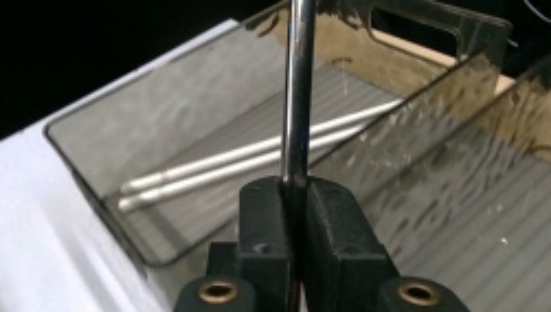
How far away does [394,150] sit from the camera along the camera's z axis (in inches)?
10.94

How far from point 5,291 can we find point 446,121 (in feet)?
0.988

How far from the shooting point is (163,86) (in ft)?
1.114

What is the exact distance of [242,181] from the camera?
336 mm

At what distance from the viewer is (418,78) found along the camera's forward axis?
1.232 ft

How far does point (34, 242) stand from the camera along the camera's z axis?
0.322 m

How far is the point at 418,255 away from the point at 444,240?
0.063ft

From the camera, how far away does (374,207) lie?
0.729 ft

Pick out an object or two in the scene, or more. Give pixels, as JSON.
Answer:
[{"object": "long thin dark metal rod", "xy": [304, 49]}]

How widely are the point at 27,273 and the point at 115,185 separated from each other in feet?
0.278

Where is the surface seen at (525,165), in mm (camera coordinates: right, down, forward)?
(159, 7, 314)

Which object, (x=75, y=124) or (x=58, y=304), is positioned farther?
(x=75, y=124)

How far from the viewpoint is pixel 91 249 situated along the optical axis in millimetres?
310

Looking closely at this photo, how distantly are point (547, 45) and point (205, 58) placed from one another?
1386mm

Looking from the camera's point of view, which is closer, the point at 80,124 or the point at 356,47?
the point at 80,124

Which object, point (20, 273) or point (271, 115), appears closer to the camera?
point (20, 273)

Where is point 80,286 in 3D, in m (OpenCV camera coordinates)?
(-0.123, 0.082, 0.289)

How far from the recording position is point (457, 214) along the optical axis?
0.291 metres
